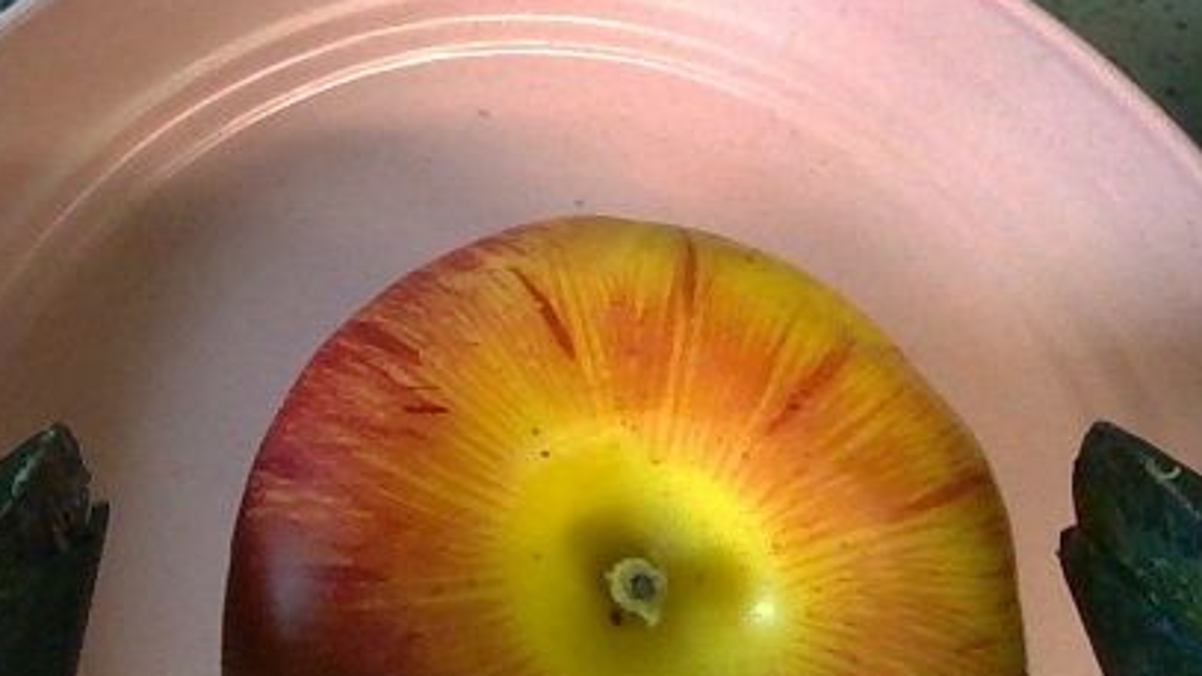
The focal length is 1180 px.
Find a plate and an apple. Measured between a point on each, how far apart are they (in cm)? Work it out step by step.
Plate: at (352, 66), depth ~ 16.8 cm
Apple: at (621, 583), depth ~ 8.9 cm
Gap across the image ~ 5.5 cm
Depth gap = 16.8 - 8.9 = 7.9 cm
Straight-line distance = sqrt(gap across the image**2 + depth gap**2) = sqrt(5.5**2 + 7.9**2) = 9.6 cm
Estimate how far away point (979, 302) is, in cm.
16.1
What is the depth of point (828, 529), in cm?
9.1
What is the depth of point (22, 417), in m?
0.15
